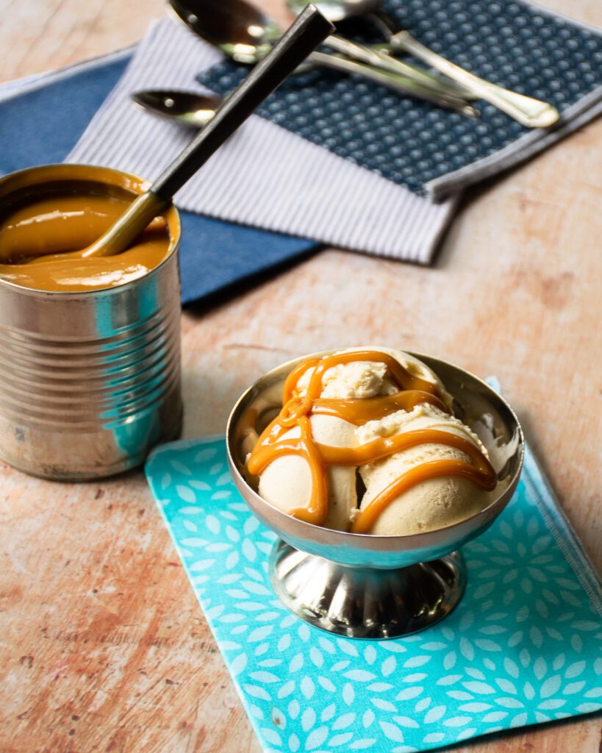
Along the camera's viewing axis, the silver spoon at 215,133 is 57.6 cm out.
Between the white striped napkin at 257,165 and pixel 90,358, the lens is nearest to pixel 90,358.
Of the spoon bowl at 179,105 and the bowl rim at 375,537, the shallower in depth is the bowl rim.
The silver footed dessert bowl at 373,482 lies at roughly 52.6 cm from the camera.
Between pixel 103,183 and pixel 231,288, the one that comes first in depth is pixel 103,183.
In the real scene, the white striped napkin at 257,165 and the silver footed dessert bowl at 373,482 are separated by 30.2 cm, point to point.
